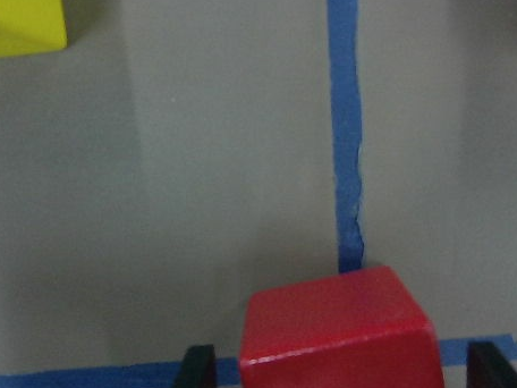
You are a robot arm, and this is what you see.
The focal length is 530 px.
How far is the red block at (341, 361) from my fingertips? About 3.2 centimetres.
